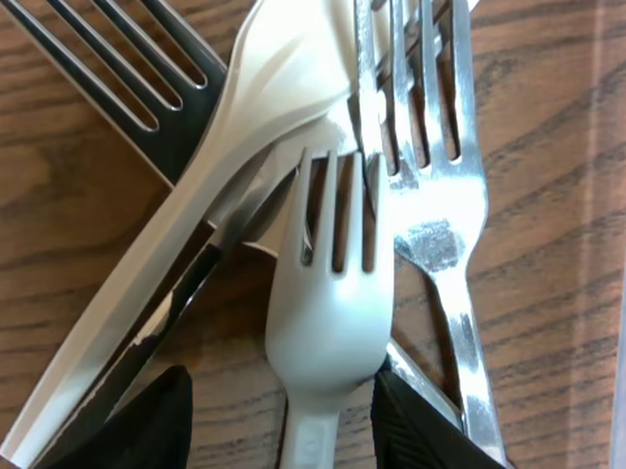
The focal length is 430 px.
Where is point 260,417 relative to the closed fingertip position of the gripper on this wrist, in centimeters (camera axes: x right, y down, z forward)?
(-0.6, 1.3, 1.2)

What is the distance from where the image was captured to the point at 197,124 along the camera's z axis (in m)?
0.089

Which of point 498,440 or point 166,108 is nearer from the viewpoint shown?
point 166,108

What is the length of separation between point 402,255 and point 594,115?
5.0 cm

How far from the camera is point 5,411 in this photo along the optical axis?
0.104 metres

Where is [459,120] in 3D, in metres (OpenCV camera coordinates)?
(0.030, -0.024, 0.090)

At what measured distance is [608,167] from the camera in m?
0.096

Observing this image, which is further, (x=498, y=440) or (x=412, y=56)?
(x=498, y=440)

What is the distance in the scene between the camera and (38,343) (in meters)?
0.100

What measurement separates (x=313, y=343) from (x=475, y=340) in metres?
0.042

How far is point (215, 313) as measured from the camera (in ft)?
0.329

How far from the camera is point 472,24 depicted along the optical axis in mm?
88

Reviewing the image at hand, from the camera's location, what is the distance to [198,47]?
0.087 metres

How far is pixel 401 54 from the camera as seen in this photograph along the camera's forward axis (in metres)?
0.086

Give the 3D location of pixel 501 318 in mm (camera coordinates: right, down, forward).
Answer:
(45, 20, 103)

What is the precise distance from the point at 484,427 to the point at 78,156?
4.61 inches

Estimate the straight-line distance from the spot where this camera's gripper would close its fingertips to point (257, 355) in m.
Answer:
0.011

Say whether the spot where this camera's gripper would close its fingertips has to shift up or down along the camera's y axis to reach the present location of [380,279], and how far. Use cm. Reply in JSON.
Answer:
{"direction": "up", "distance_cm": 2.5}

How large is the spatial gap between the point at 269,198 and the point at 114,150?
0.037 meters

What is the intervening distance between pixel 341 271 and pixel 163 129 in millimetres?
48

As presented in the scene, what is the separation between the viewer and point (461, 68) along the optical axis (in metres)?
0.089

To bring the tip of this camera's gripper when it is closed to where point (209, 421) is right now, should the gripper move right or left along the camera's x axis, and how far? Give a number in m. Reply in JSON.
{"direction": "left", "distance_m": 0.019}

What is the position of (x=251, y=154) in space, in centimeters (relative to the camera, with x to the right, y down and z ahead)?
(-1.2, -1.6, 8.3)

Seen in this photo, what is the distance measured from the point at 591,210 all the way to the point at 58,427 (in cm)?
13.6

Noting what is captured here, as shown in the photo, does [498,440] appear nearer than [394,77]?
No
